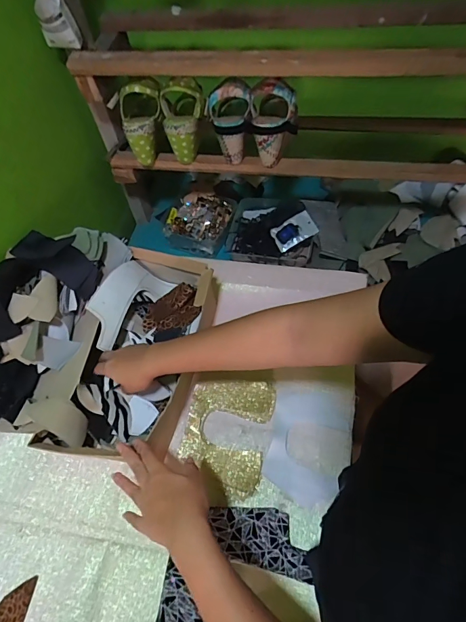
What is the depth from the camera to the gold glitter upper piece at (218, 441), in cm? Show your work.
Edges: (241, 378), (217, 504)
Physical size across the view ~ 19.9 cm
Size in pixels = sqrt((241 - 217)**2 + (504 - 378)**2) = 128 px
Focal length ~ 380 px
Distance from the camera = focal length * physical size / size in pixels = 380 * 19.9 / 128 = 59.1 cm
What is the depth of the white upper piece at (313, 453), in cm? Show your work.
Edges: (308, 382), (308, 508)
Physical size across the view ~ 19.2 cm
Size in pixels = 508 - 382 = 126 px
Distance from the camera = focal length * physical size / size in pixels = 380 * 19.2 / 126 = 57.9 cm
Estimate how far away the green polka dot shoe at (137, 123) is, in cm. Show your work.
Edges: (143, 79), (143, 166)
Physical size across the view ~ 16.8 cm
Size in pixels = 166 - 79 = 87 px
Distance from the camera = focal length * physical size / size in pixels = 380 * 16.8 / 87 = 73.4 cm
